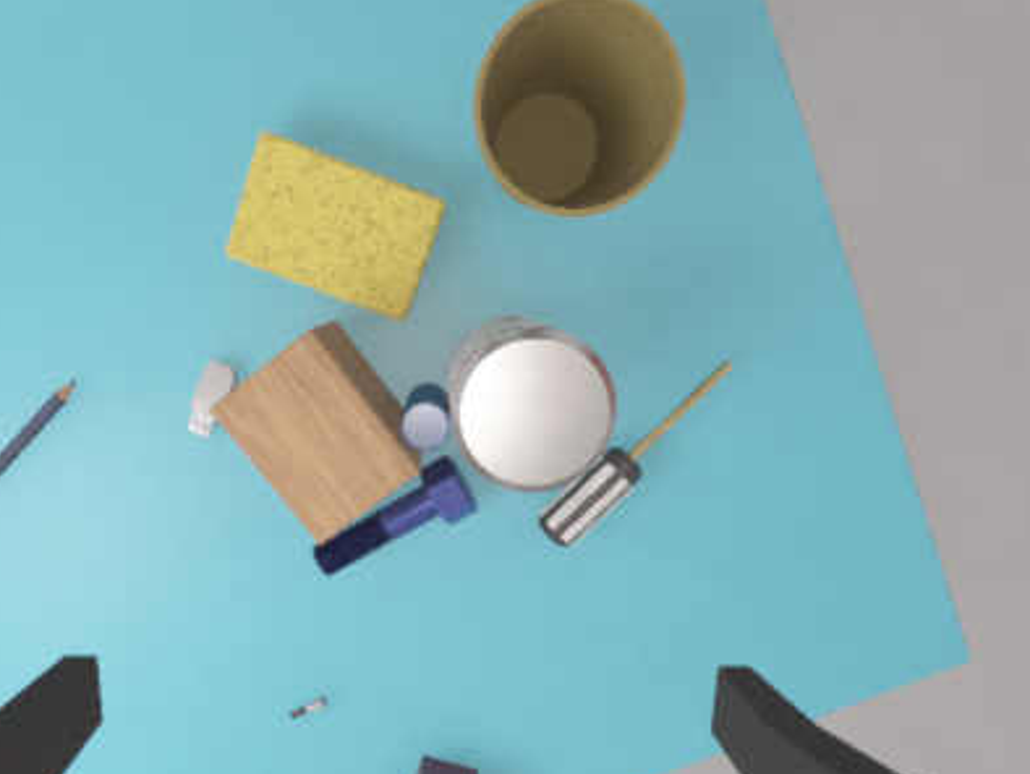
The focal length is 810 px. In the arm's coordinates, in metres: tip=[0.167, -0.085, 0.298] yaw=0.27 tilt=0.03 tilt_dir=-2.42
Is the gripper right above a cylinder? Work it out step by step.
Cylinder: pixel (427, 417)
Spot straight below the gripper: (429, 429)
Error right in the picture ≈ -0.001 m
Error up in the picture ≈ 0.005 m
Picture right, in the arm's axes = (cos(yaw), sin(yaw)) = (cos(0.27), sin(0.27)) = (0.964, 0.267)
Picture up, in the arm's axes = (-sin(yaw), cos(yaw)) = (-0.267, 0.964)
Move = error right * picture right + error up * picture up = -0.001 * (0.964, 0.267) + 0.005 * (-0.267, 0.964) = (-0.002, 0.005) m
New position = tip + move = (0.167, -0.085) + (-0.002, 0.005) = (0.165, -0.080) m
Length of the move = sqrt((-0.002)^2 + 0.005^2) = 0.005 m
Lined up (within 0.02 m)? 0.005 < 0.02, so yes
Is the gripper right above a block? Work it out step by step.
Block: pixel (322, 430)
Spot straight below the gripper: (429, 429)
Error right in the picture ≈ -0.047 m
Error up in the picture ≈ 0.000 m
Picture right, in the arm's axes = (cos(yaw), sin(yaw)) = (cos(0.27), sin(0.27)) = (0.964, 0.267)
Picture up, in the arm's axes = (-sin(yaw), cos(yaw)) = (-0.267, 0.964)
Move = error right * picture right + error up * picture up = -0.047 * (0.964, 0.267) + 0.000 * (-0.267, 0.964) = (-0.045, -0.013) m
New position = tip + move = (0.167, -0.085) + (-0.045, -0.013) = (0.122, -0.098) m
Length of the move = sqrt((-0.045)^2 + (-0.013)^2) = 0.047 m
Lined up (within 0.02 m)? 0.047 >= 0.02, so no
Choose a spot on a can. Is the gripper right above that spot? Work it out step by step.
Can: pixel (529, 403)
Spot straight below the gripper: (429, 429)
Error right in the picture ≈ 0.040 m
Error up in the picture ≈ 0.019 m
Picture right, in the arm's axes = (cos(yaw), sin(yaw)) = (cos(0.27), sin(0.27)) = (0.964, 0.267)
Picture up, in the arm's axes = (-sin(yaw), cos(yaw)) = (-0.267, 0.964)
Move = error right * picture right + error up * picture up = 0.040 * (0.964, 0.267) + 0.019 * (-0.267, 0.964) = (0.033, 0.029) m
New position = tip + move = (0.167, -0.085) + (0.033, 0.029) = (0.200, -0.056) m
Length of the move = sqrt(0.033^2 + 0.029^2) = 0.044 m
Lined up (within 0.02 m)? 0.044 >= 0.02, so no
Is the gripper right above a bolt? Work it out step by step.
Bolt: pixel (401, 516)
Spot straight below the gripper: (429, 429)
Error right in the picture ≈ -0.015 m
Error up in the picture ≈ -0.056 m
Picture right, in the arm's axes = (cos(yaw), sin(yaw)) = (cos(0.27), sin(0.27)) = (0.964, 0.267)
Picture up, in the arm's axes = (-sin(yaw), cos(yaw)) = (-0.267, 0.964)
Move = error right * picture right + error up * picture up = -0.015 * (0.964, 0.267) + (-0.056) * (-0.267, 0.964) = (0.000, -0.058) m
New position = tip + move = (0.167, -0.085) + (0.000, -0.058) = (0.167, -0.143) m
Length of the move = sqrt(0.000^2 + (-0.058)^2) = 0.058 m
Lined up (within 0.02 m)? 0.058 >= 0.02, so no
